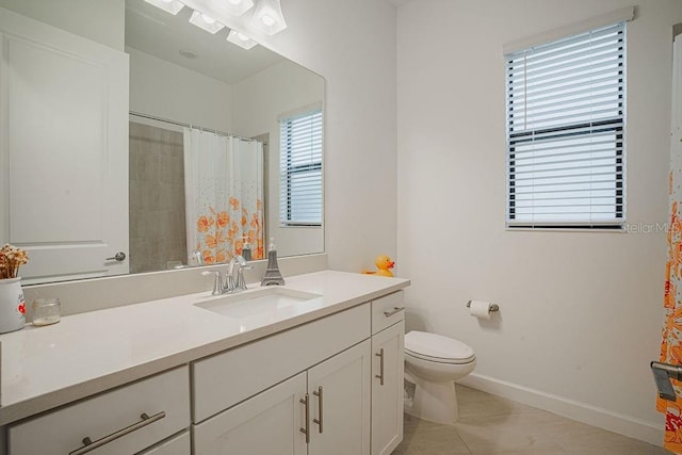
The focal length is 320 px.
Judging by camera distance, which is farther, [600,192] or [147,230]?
[600,192]

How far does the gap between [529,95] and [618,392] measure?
5.94ft

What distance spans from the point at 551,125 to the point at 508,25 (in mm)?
725

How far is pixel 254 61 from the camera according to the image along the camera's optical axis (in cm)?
156

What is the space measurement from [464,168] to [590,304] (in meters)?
1.11

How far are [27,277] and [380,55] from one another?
2.41 meters

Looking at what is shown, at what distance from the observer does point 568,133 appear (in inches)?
75.2

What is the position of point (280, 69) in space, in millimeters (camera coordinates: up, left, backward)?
(832, 318, -1684)

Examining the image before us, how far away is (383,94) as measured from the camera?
2.45 m

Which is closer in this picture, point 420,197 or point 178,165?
point 178,165

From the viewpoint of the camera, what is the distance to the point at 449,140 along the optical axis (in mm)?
2320

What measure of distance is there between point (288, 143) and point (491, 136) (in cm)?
136

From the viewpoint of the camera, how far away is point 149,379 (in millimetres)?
663

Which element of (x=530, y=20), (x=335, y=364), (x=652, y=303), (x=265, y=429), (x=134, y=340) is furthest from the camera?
(x=530, y=20)

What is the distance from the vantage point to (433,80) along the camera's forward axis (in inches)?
94.2

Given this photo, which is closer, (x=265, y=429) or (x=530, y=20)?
(x=265, y=429)

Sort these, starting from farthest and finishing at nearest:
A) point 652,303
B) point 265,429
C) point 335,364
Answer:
point 652,303, point 335,364, point 265,429

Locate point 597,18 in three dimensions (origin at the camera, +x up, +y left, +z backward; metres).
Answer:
(1.16, -1.43, -1.78)

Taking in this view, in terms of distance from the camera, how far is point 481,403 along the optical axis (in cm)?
207

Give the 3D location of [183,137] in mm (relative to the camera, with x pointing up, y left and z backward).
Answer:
(369, 648, -1315)

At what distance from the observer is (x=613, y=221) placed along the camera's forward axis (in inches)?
69.7

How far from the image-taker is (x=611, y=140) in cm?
178

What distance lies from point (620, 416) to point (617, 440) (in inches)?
5.1
